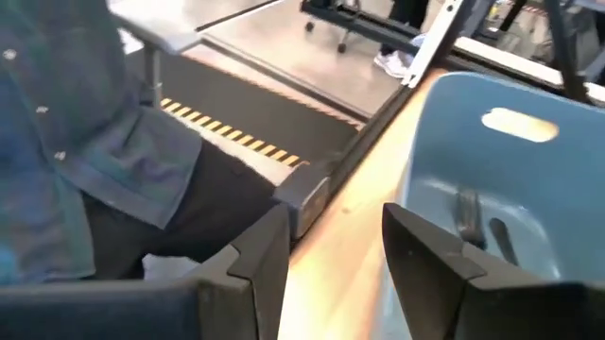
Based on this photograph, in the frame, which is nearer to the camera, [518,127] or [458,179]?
[518,127]

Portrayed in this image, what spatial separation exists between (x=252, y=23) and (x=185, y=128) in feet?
6.67

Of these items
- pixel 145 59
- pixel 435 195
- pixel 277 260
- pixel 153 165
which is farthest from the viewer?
pixel 145 59

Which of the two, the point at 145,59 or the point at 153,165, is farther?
the point at 145,59

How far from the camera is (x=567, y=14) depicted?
0.41 metres

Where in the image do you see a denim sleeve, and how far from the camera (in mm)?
(77, 142), 464 mm

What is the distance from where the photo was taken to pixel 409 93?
1.517ft

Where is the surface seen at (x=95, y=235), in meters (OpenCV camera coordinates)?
(-0.312, 0.100, 0.459)

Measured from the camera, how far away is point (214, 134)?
146.1 cm

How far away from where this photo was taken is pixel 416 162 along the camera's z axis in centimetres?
31.3

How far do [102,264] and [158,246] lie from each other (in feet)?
0.28

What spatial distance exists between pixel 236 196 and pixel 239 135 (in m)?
0.93

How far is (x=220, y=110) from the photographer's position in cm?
158.7

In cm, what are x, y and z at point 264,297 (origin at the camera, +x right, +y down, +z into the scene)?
(-0.9, 2.8, 6.8)

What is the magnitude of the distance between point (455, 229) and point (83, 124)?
521 millimetres

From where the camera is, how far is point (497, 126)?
10.95 inches

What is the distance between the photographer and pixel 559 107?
254mm

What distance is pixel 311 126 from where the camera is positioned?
1.60m
